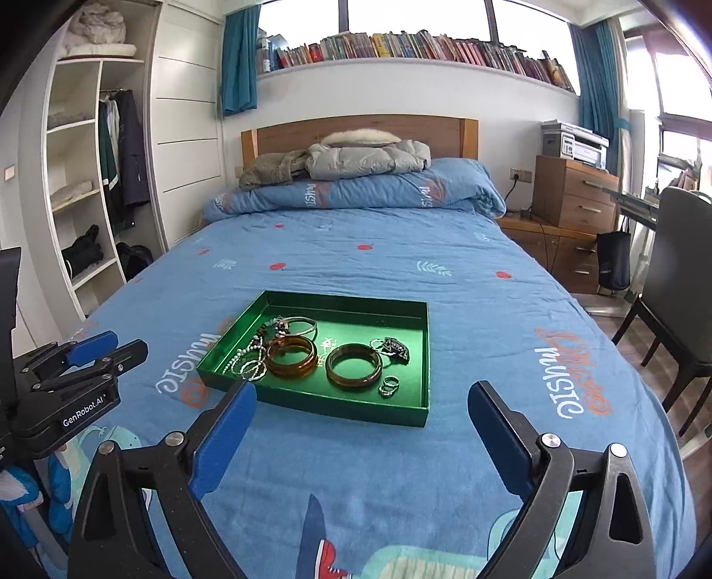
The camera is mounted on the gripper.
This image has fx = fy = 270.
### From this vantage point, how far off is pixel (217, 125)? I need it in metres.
1.511m

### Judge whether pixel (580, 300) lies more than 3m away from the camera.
no

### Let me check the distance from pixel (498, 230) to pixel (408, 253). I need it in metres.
0.553m

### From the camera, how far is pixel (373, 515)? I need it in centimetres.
19.7cm

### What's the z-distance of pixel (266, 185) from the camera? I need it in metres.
1.260m

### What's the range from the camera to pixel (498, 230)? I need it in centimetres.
102.7cm

